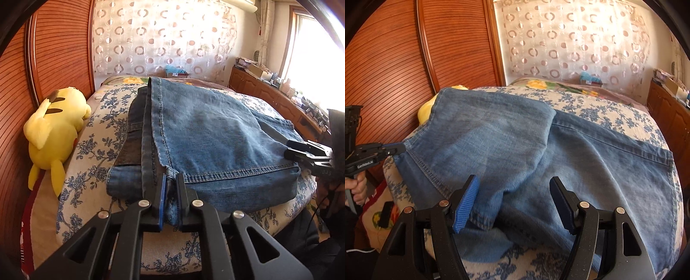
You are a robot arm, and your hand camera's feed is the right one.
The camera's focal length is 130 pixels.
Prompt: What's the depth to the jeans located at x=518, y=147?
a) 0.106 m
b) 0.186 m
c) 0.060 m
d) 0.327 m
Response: b

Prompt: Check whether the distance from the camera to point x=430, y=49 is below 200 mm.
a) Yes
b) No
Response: b

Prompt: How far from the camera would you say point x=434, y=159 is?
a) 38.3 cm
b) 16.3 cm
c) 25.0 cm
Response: b

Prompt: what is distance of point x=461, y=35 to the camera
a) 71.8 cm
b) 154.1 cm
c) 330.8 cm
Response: a

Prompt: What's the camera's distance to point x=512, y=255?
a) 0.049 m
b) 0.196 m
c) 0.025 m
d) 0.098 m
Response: d

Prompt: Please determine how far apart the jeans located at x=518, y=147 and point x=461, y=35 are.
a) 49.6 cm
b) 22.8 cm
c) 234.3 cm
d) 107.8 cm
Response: d

